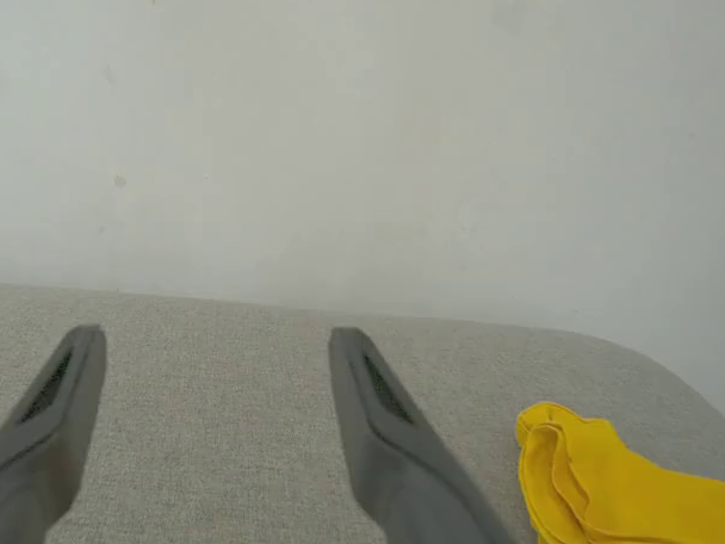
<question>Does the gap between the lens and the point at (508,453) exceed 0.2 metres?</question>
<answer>yes</answer>
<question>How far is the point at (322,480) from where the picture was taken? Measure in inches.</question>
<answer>10.7 inches</answer>
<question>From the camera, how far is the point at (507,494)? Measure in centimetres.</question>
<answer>29.9 centimetres</answer>
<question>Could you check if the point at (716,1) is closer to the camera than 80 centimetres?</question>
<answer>yes</answer>
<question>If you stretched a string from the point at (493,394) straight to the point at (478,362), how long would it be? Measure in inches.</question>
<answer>1.5 inches</answer>
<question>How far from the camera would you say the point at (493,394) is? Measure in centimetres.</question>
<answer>37.8 centimetres</answer>
